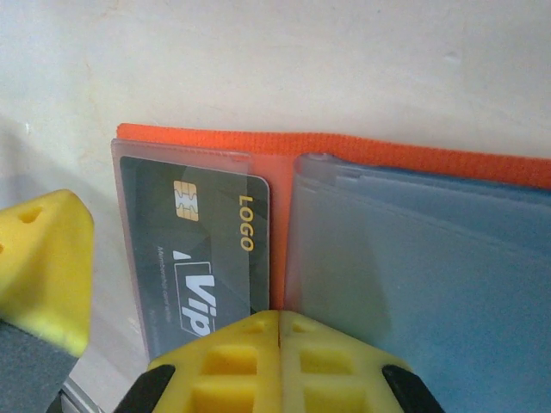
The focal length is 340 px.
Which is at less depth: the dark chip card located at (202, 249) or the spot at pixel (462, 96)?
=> spot at pixel (462, 96)
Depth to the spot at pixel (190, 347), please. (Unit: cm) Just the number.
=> 7.1
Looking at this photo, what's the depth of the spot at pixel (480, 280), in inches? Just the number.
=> 2.6
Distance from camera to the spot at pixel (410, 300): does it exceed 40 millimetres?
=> Yep.
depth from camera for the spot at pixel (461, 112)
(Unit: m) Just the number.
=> 0.063
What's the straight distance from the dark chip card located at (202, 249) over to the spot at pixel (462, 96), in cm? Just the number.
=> 8.0
